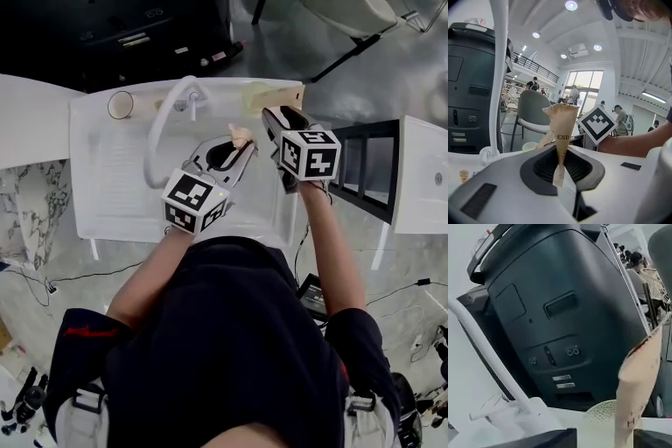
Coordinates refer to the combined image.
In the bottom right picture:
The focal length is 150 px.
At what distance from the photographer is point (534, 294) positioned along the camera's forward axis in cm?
52.9

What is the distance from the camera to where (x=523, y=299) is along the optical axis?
1.856 ft

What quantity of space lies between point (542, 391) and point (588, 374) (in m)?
0.306

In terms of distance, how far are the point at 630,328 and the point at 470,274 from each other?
0.674m

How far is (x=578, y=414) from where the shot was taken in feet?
0.910

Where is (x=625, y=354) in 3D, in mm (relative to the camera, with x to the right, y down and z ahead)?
(222, 63, 489)

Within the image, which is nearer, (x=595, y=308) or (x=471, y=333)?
(x=471, y=333)

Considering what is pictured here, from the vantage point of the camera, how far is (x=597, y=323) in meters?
0.472

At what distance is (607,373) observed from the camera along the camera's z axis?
1.659 feet

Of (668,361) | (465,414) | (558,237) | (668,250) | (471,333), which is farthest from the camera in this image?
(668,361)

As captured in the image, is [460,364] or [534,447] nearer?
[534,447]

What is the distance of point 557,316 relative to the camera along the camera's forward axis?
0.514 metres

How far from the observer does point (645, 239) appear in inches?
160.11

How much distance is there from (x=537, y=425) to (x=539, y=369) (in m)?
0.476

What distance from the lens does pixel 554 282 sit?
479mm

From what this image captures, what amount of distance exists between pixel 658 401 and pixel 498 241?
906 millimetres

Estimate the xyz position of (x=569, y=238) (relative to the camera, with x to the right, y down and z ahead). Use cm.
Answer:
(1.7, -29.5, 43.9)

